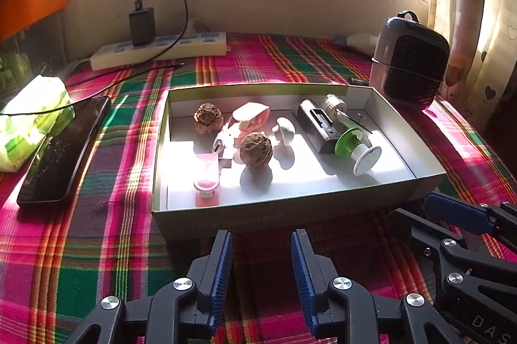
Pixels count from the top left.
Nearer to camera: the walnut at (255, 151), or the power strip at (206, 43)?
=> The walnut.
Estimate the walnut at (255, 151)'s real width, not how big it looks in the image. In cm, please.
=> ~2.6 cm.
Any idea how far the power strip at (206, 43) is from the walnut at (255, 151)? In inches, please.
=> ~11.0 in.
